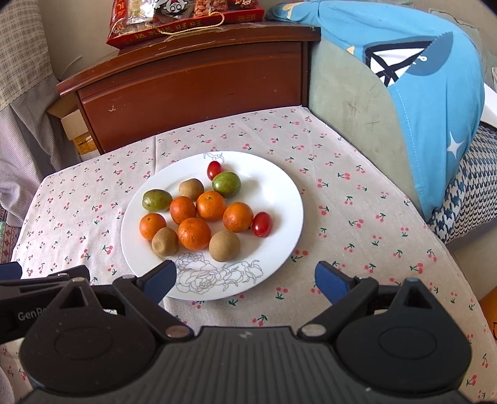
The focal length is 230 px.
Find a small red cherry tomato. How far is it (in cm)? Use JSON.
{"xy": [263, 222], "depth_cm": 22.3}
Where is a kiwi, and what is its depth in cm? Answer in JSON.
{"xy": [225, 243], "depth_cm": 20.2}
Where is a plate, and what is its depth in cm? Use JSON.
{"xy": [268, 190], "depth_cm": 26.8}
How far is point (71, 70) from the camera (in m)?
0.541
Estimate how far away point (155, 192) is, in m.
0.249
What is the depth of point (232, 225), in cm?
21.9
